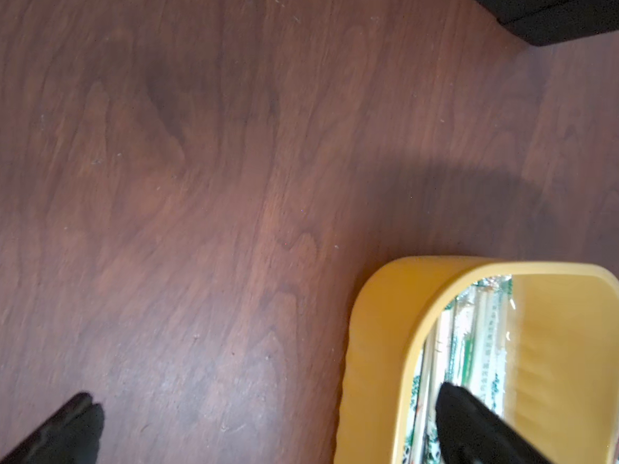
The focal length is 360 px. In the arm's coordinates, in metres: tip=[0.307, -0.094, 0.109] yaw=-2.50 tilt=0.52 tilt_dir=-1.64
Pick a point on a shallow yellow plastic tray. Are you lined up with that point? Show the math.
Shallow yellow plastic tray: pixel (571, 355)
Where the gripper would land: (209, 282)
Error right in the picture ≈ 0.225 m
Error up in the picture ≈ -0.058 m
Picture right, in the arm's axes = (cos(yaw), sin(yaw)) = (cos(-2.50), sin(-2.50)) = (-0.801, -0.598)
Picture up, in the arm's axes = (-sin(yaw), cos(yaw)) = (0.598, -0.801)
Move = error right · picture right + error up · picture up = 0.225 · (-0.801, -0.598) + (-0.058) · (0.598, -0.801) = (-0.215, -0.088) m
New position = tip + move = (0.307, -0.094) + (-0.215, -0.088) = (0.092, -0.182) m
Distance to move = √((-0.215)² + (-0.088)²) = 0.232 m
Lined up (within 0.02 m)? 0.232 ≥ 0.02, so no
